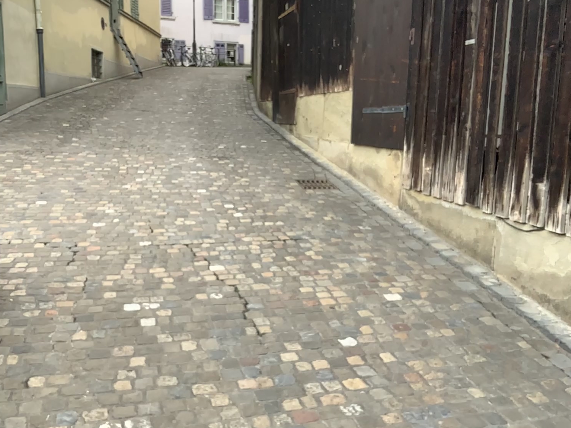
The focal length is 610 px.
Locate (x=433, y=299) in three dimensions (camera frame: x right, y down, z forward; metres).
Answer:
(0.90, 0.52, 3.79)

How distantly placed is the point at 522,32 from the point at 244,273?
7.45 feet

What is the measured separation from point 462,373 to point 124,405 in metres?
1.56

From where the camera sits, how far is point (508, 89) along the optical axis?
395cm

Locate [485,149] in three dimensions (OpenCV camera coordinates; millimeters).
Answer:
(1346, -430, 4232)

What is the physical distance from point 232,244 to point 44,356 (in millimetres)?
1976

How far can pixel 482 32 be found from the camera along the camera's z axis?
429cm

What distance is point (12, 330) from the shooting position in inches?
121

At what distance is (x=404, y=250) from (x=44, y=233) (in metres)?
2.75

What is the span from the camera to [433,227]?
16.6 feet

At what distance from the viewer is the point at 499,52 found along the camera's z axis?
13.3ft

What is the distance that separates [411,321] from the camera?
346cm

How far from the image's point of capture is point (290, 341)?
10.4ft

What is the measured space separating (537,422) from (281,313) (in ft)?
4.72

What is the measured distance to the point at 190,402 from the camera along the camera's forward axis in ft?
8.45

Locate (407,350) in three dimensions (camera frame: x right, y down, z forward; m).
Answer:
(0.62, 0.69, 3.12)

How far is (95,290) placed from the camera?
365 centimetres
